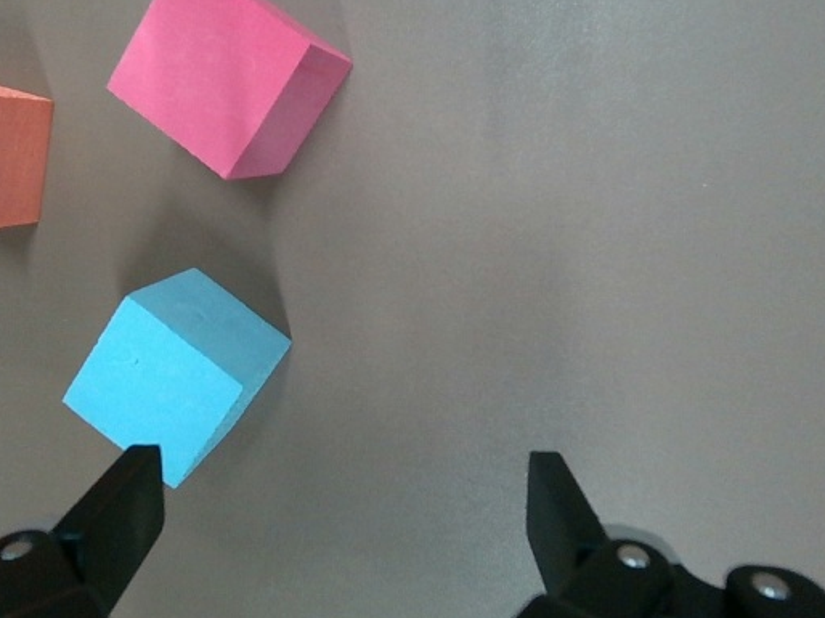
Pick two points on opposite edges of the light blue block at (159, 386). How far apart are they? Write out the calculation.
True size: about 8.0 cm
Edges: (116, 444), (230, 295)
Size in the image = sqrt((230 - 116)^2 + (444 - 295)^2) = 188 px
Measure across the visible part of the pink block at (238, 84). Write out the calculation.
True size: about 8.0 cm
Edges: (143, 20), (309, 132)
Size in the image = sqrt((309 - 143)^2 + (132 - 20)^2) = 200 px
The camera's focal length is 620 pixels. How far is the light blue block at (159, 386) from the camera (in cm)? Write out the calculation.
Distance from the camera = focal length * true size / size in the image = 620 * 8.0 / 188 = 26.4 cm
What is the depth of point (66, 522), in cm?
11.7
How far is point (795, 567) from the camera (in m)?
0.275
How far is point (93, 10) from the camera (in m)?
0.294
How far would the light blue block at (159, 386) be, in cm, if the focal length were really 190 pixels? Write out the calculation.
Distance from the camera = focal length * true size / size in the image = 190 * 8.0 / 188 = 8.1 cm
